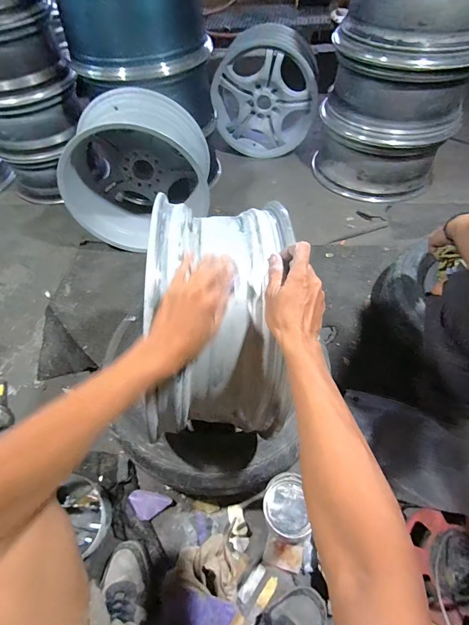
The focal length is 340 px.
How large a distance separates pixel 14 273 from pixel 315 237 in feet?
3.555

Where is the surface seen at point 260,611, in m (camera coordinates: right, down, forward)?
(0.050, 0.573, 0.644)

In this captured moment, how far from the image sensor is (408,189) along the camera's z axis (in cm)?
129.9

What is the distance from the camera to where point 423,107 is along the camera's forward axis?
1.082 m

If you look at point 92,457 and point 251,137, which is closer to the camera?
point 92,457

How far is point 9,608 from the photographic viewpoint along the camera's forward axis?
14.30 inches

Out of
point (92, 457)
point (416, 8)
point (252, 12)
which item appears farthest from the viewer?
point (252, 12)

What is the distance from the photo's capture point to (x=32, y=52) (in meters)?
1.139

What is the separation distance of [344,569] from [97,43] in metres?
1.438

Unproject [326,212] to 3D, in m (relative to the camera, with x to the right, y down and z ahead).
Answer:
(0.355, -0.383, 1.293)

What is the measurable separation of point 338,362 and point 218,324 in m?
0.614

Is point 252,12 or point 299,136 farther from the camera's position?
point 252,12

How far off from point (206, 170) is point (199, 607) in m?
1.202

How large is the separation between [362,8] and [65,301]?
4.243 feet

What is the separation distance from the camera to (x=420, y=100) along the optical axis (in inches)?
42.21

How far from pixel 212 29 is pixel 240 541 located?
2.750 meters

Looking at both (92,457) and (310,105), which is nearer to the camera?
(92,457)

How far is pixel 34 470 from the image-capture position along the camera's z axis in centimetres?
30.0

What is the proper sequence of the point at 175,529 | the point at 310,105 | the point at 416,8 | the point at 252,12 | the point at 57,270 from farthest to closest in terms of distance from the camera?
1. the point at 252,12
2. the point at 310,105
3. the point at 57,270
4. the point at 416,8
5. the point at 175,529

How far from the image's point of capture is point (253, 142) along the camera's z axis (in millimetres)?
1564

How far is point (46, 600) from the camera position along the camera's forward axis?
383 millimetres

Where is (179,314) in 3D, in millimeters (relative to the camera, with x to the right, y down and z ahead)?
(-67, 2, 408)

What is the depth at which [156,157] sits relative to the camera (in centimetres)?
115.9
